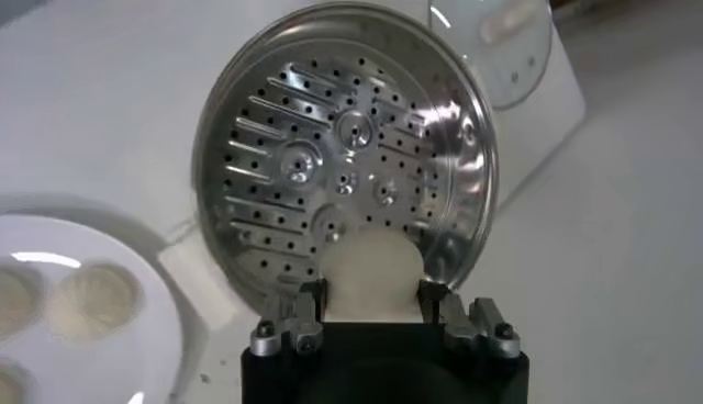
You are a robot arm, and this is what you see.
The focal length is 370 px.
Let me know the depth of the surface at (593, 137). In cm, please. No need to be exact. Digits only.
71

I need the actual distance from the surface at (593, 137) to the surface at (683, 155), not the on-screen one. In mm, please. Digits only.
187

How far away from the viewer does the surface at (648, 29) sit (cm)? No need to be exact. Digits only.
89

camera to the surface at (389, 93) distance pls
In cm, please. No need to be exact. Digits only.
40

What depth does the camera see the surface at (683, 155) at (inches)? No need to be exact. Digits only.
21

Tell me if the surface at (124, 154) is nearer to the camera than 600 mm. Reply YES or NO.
YES

